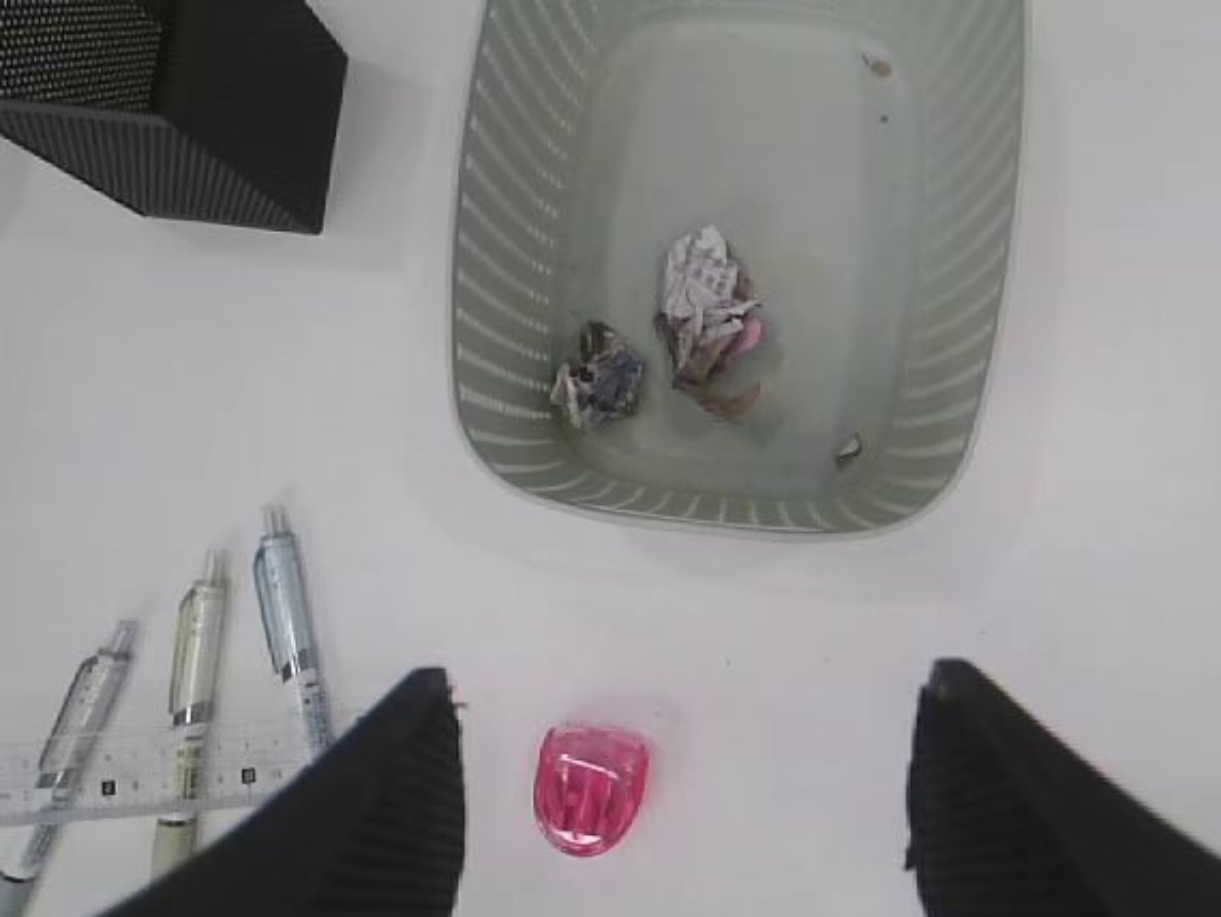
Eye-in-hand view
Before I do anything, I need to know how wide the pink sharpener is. 3.9 centimeters
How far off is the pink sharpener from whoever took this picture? 35.7 centimeters
